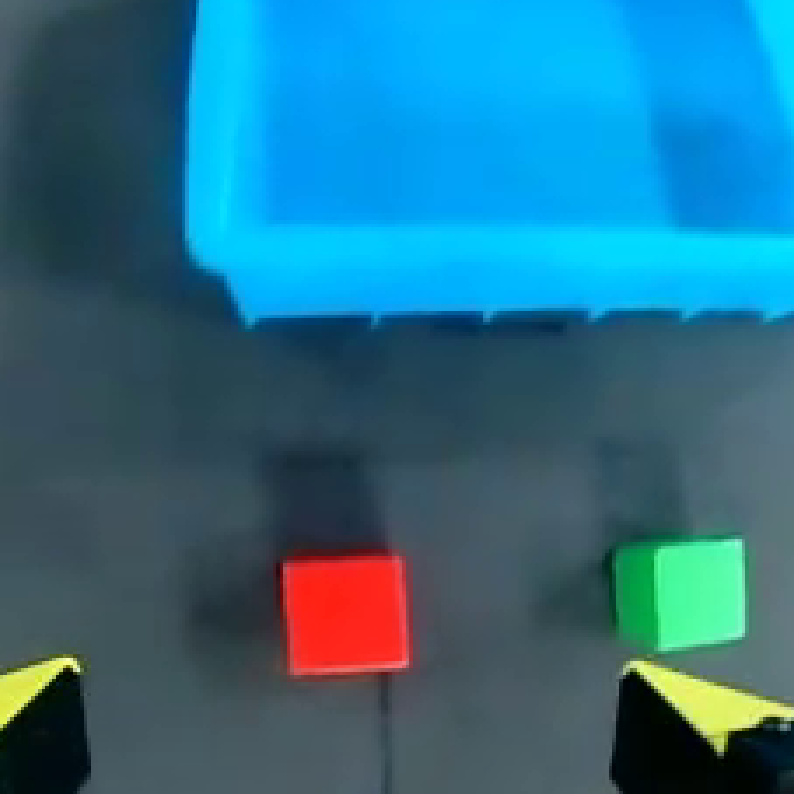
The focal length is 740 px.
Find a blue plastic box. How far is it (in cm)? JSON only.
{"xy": [529, 57], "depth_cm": 23.6}
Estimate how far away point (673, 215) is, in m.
0.23
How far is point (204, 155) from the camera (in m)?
0.15
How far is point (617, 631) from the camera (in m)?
0.21
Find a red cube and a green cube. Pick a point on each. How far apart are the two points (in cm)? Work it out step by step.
Red cube: pixel (341, 599), depth ~ 18.0 cm
Green cube: pixel (676, 589), depth ~ 18.2 cm
Gap in the image plane ~ 9.1 cm
Depth gap = 18.2 - 18.0 = 0.2 cm
Straight-line distance = sqrt(gap in the image plane**2 + depth gap**2) = sqrt(9.1**2 + 0.2**2) = 9.1 cm
